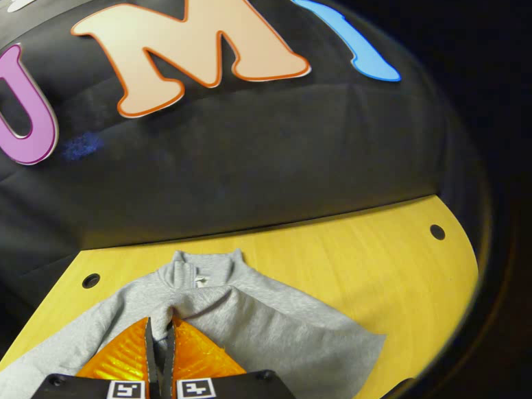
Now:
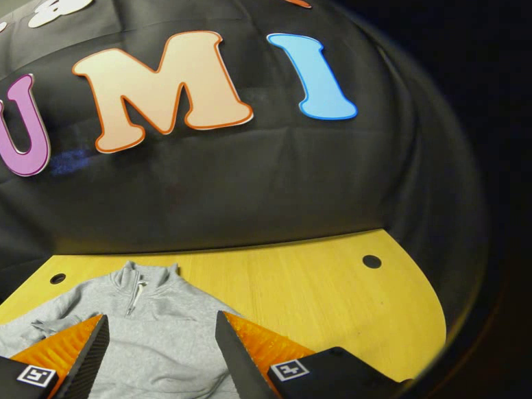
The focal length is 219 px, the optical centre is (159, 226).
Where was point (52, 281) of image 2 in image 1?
[85, 284]
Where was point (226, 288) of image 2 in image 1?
[307, 275]
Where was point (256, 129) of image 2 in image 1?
[315, 84]
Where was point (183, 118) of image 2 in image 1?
[230, 68]
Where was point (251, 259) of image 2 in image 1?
[325, 237]
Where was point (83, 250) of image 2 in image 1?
[118, 242]
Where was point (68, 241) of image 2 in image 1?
[97, 233]
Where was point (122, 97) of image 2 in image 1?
[145, 49]
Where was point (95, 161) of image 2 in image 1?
[119, 131]
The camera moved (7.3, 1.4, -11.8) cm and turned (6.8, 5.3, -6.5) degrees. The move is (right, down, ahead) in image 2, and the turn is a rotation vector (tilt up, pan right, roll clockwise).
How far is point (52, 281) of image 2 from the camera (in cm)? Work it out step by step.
In image 1: (85, 284)
Lens distortion: too large to triangulate
Depth by eye ≈ 62.8 cm
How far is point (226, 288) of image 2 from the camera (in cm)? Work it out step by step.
In image 1: (307, 275)
Lens distortion: too large to triangulate
Depth by eye ≈ 43.6 cm
